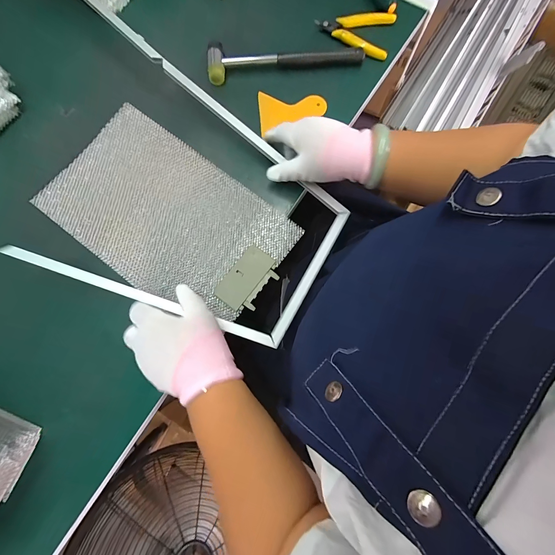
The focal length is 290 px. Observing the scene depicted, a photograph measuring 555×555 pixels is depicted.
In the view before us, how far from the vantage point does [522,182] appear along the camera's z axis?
188mm

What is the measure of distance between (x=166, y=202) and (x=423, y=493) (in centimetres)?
41.1

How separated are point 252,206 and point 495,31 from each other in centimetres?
67.1

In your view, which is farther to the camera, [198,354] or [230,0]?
[230,0]

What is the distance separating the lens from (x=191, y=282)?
38.6 centimetres

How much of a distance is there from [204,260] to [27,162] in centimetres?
35.0

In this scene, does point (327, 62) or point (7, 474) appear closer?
point (7, 474)

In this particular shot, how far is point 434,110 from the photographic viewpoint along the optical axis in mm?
681

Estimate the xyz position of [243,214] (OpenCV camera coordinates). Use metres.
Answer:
(-0.048, -0.089, 0.400)

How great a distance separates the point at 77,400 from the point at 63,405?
0.02 meters

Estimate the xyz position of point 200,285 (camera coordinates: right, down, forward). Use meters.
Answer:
(-0.103, 0.011, 0.385)

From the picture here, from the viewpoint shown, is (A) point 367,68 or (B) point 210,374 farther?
(A) point 367,68

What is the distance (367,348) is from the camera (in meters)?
0.21

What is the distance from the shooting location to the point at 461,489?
5.24 inches

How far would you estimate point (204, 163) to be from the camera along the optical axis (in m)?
0.41

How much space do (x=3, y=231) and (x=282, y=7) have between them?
58.2cm

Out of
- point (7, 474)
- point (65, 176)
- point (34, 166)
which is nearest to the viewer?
point (7, 474)

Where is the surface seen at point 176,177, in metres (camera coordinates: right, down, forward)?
(-0.145, -0.144, 0.412)

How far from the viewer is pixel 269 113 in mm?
445

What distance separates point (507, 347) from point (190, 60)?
2.061 ft

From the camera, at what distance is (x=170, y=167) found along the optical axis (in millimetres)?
414

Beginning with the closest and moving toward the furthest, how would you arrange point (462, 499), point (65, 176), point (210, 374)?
1. point (462, 499)
2. point (210, 374)
3. point (65, 176)

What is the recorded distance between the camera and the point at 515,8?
0.59 m
